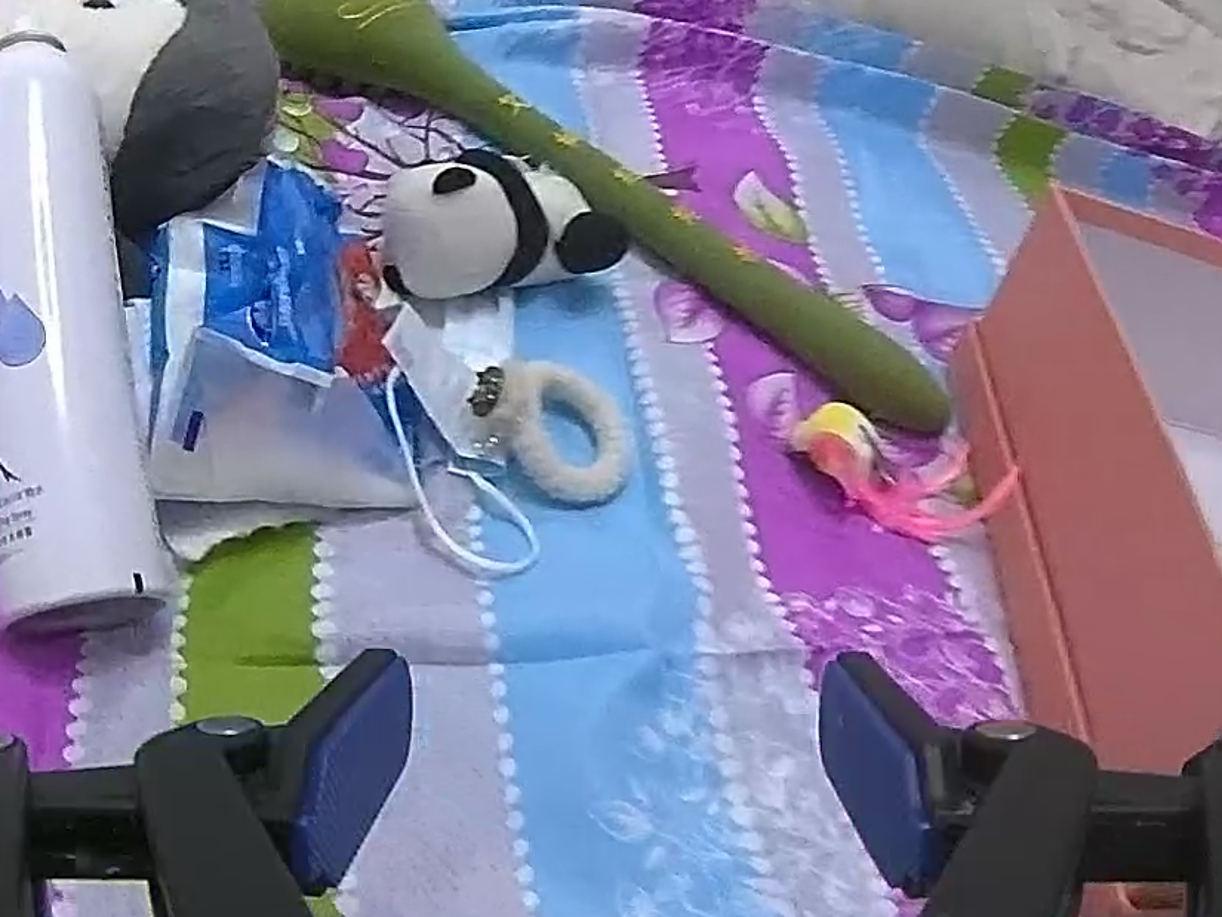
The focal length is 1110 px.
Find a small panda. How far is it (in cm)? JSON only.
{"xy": [485, 219], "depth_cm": 45.9}
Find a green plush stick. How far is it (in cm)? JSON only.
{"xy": [336, 18], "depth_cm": 57.0}
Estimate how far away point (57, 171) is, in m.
0.343
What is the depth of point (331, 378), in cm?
36.5
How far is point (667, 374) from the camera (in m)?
0.481
